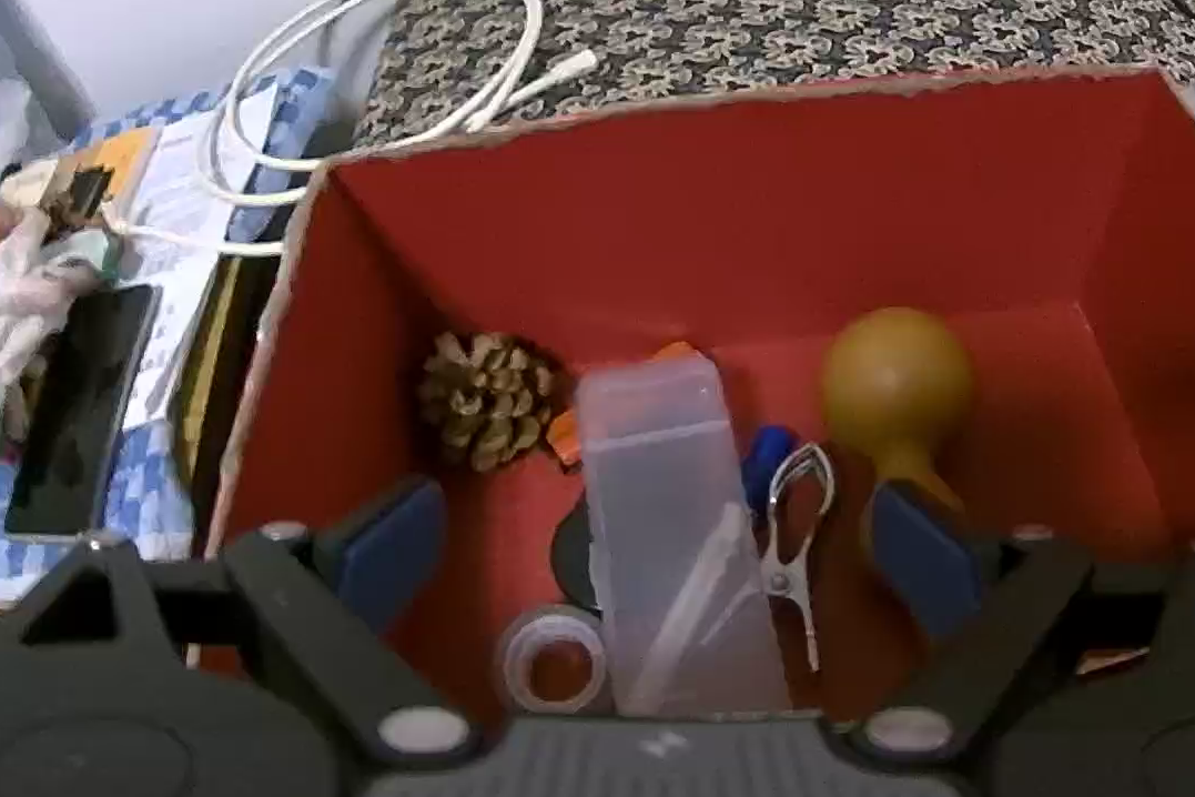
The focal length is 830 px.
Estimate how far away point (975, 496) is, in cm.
28.5
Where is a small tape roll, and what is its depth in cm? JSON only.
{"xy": [556, 662], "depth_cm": 25.8}
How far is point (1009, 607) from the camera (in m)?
0.078
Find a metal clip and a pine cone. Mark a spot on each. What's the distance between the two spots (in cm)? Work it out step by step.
Metal clip: at (795, 517), depth ≈ 27.9 cm
Pine cone: at (489, 401), depth ≈ 30.1 cm
Offset across the image ≈ 11.7 cm
Depth offset = 30.1 − 27.9 = 2.2 cm
Straight-line distance = √(offset across the image² + depth offset²) = √(11.7² + 2.2²) = 11.9 cm
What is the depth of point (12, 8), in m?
0.541
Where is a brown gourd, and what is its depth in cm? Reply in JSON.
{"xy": [900, 384], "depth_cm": 26.4}
